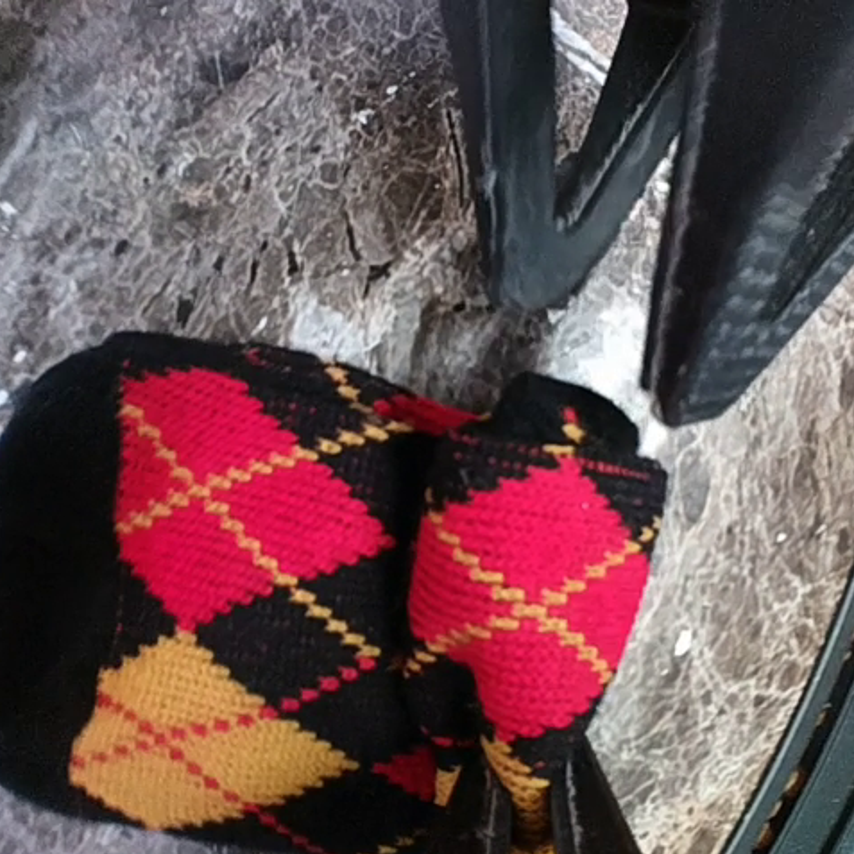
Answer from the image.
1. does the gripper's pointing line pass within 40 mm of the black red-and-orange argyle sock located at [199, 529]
no
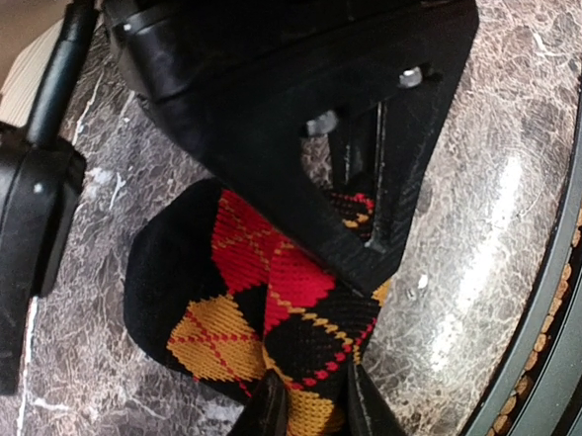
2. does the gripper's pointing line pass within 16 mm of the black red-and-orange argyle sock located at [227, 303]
no
